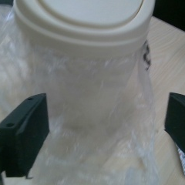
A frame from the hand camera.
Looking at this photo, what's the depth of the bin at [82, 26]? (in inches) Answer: 5 inches.
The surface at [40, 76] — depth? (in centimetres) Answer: 15 centimetres.
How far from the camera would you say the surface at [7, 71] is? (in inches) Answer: 8 inches.
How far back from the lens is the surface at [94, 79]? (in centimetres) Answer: 15 centimetres.
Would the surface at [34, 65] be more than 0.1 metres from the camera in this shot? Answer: Yep.
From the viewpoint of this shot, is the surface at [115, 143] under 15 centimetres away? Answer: Nope.
